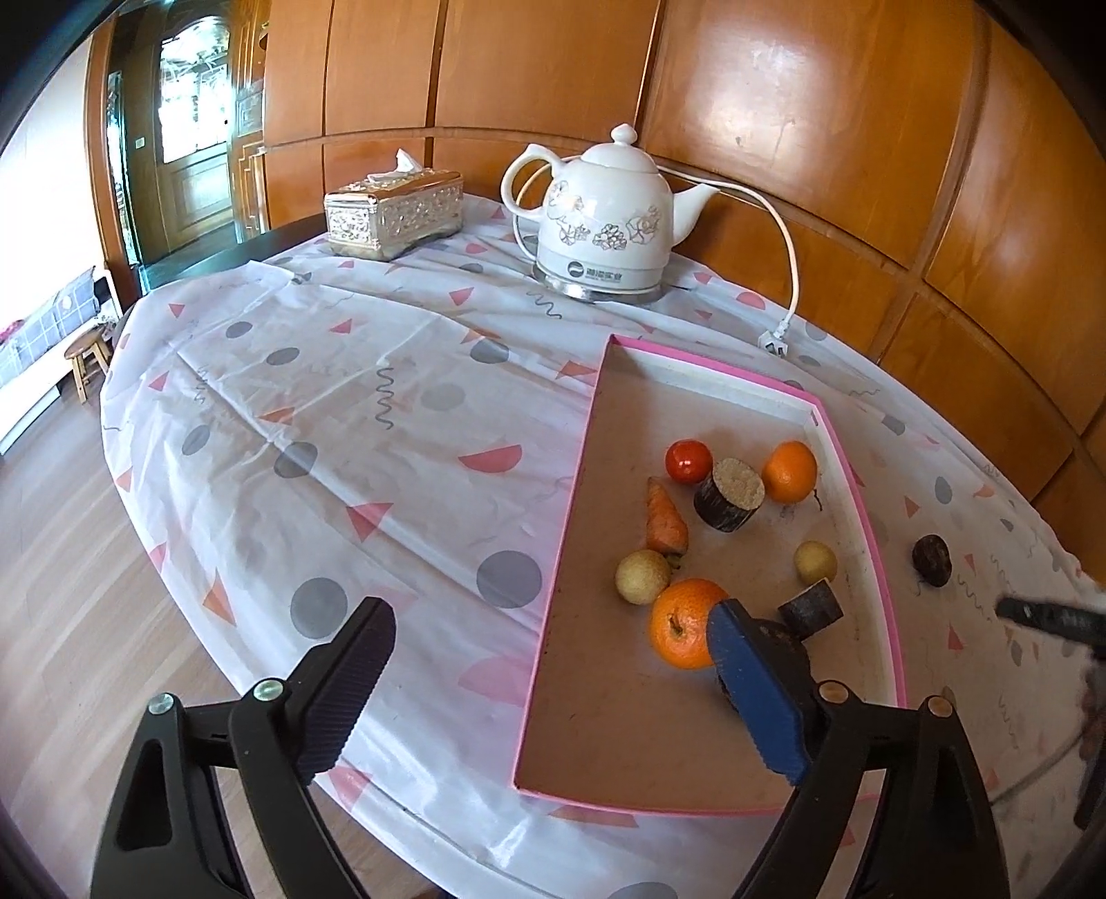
> Which of the white kettle or the carrot could a straight wire from the camera reach only using the longer length?
the white kettle
> Suppose the photo fades out column by column, beginning on the right. Is the pink-rimmed tray at (737,565) gone before the middle of the picture?
yes
> A rangefinder aimed at the tomato at (688,462) accidentally measured the white kettle instead. Is the resulting reading for the tomato at (688,462) too low or too high?
too high
